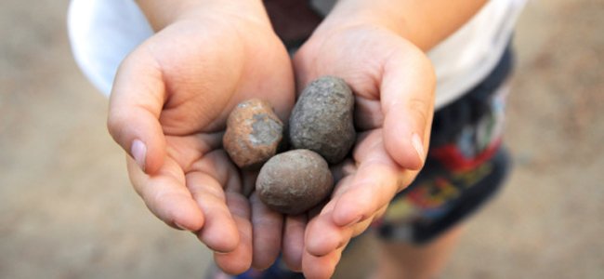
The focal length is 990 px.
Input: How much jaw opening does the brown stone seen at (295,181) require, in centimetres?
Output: 3.5 centimetres or so.
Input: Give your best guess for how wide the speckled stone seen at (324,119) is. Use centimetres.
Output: Probably around 3.0 centimetres.
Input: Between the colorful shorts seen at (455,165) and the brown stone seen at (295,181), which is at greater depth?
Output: The colorful shorts is more distant.
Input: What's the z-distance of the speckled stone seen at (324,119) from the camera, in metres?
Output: 0.484 metres or so.
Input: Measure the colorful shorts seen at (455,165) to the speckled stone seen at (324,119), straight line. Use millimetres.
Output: About 135 millimetres, straight-line.
